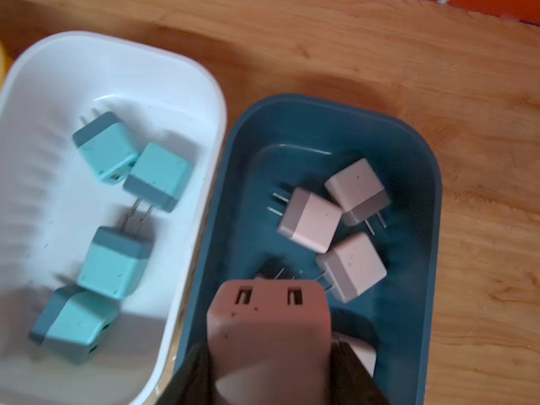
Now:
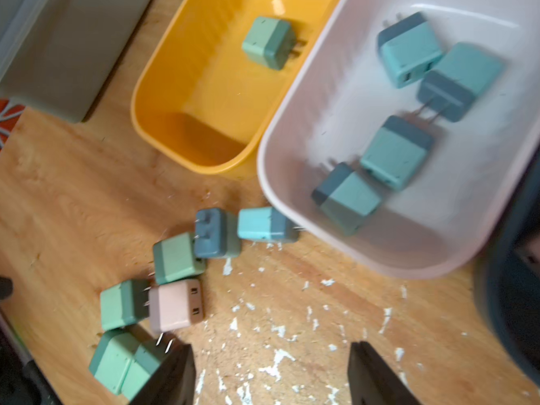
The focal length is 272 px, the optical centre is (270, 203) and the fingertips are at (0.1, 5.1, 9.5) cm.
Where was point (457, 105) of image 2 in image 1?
[158, 205]
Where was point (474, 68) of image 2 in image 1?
[164, 168]
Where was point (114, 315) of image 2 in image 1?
out of view
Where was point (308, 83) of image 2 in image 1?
out of view
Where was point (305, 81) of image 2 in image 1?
out of view
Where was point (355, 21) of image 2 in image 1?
[35, 126]
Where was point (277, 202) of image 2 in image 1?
out of view
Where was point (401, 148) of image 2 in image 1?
[112, 262]
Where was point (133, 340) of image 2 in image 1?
out of view
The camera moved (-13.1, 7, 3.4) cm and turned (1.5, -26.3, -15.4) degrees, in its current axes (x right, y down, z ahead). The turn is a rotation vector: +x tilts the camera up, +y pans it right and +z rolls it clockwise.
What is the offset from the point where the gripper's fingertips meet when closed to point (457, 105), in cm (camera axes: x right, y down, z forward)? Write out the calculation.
In image 1: (158, 205)
Lens distortion: small
With the camera's turn undone = (158, 205) rotated by (-1.5, 26.3, 15.4) degrees = (290, 200)
Shift in x = 290 - 457 = -167 px
Pixels from centre = 290 - 270 = 20 px
Depth = (focal length * move right - pixels from centre * move ahead) / shift = (272 * (-13.1) - 20 * 3.4) / (-167) = (-3563.2 - 68) / (-167) = -3631.2 / (-167) = 21.7 cm
Right of the camera: about 14.9 cm
Down from the camera: about -7.2 cm
From the fingertips = (right, down, depth) - fingertips = (14.9, -7.2, 21.7) - (0.1, 5.1, 9.5) = (14.8, -12.3, 12.2) cm
If I closed now, would that point be between the fingertips? no
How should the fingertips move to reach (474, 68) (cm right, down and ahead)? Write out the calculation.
In image 1: (164, 168)
Lens distortion: small
With the camera's turn undone = (164, 168) rotated by (-1.5, 26.3, 15.4) degrees = (304, 168)
Shift in x = 304 - 474 = -170 px
Pixels from centre = 304 - 270 = 34 px
Depth = (focal length * move right - pixels from centre * move ahead) / shift = (272 * (-13.1) - 34 * 3.4) / (-170) = (-3563.2 - 115.6) / (-170) = -3678.8 / (-170) = 21.6 cm
Right of the camera: about 16.2 cm
Down from the camera: about -10.0 cm
From the fingertips = (right, down, depth) - fingertips = (16.2, -10.0, 21.6) - (0.1, 5.1, 9.5) = (16.1, -15.1, 12.1) cm
If I closed now, would that point be between the fingertips? no
